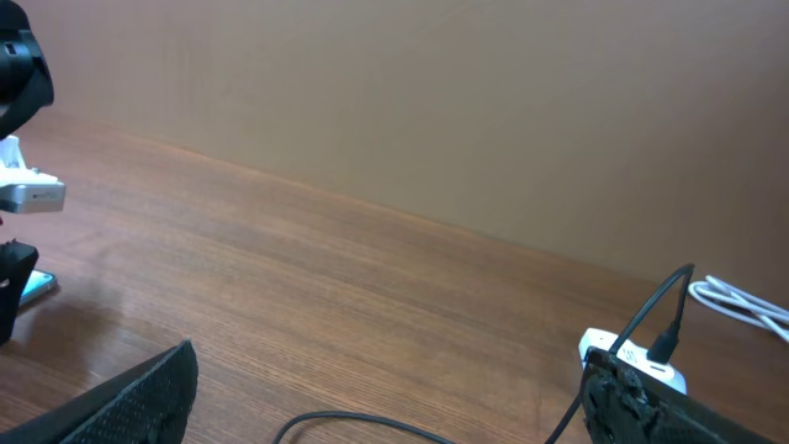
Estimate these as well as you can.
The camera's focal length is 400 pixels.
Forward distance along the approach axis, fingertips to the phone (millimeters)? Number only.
212
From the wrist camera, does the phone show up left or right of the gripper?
left
